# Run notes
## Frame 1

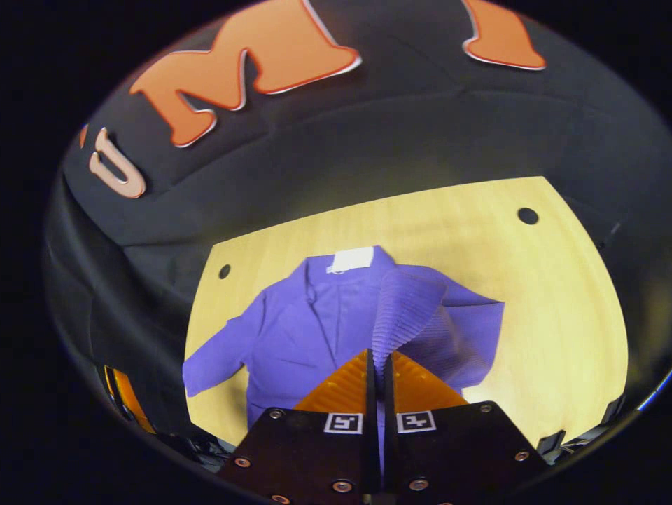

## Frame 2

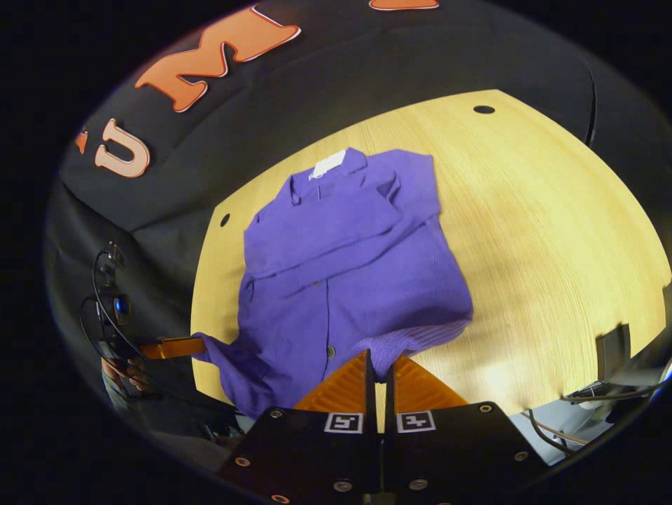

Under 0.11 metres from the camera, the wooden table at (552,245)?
nope
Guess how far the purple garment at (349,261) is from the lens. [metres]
The camera sees the purple garment at (349,261) at a depth of 0.316 metres.
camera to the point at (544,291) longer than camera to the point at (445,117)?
nope
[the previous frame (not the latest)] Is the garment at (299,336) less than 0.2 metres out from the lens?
nope
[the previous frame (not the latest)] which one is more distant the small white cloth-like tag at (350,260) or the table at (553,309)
Ranking the small white cloth-like tag at (350,260) and the table at (553,309) by depth, the farther comes out as the small white cloth-like tag.
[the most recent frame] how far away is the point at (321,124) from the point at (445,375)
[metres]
In the real scene, the point at (445,375) and the point at (321,124) are separated by 0.684 metres, point to point.
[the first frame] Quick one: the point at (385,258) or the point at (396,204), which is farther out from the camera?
Between the point at (396,204) and the point at (385,258), the object deeper in the scene is the point at (396,204).
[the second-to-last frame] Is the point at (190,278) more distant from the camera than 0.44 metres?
yep
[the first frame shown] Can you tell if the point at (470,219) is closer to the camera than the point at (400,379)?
nope
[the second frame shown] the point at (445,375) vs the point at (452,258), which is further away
Between the point at (445,375) and the point at (452,258), the object deeper in the scene is the point at (452,258).
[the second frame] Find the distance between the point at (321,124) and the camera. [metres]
The depth of the point at (321,124) is 0.543 metres.
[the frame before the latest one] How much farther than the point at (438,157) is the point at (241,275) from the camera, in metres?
Subtracting the depth of the point at (438,157) from that of the point at (241,275) gives 0.215 metres.
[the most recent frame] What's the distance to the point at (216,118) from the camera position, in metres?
Measured from the camera, the point at (216,118) is 0.422 metres away.
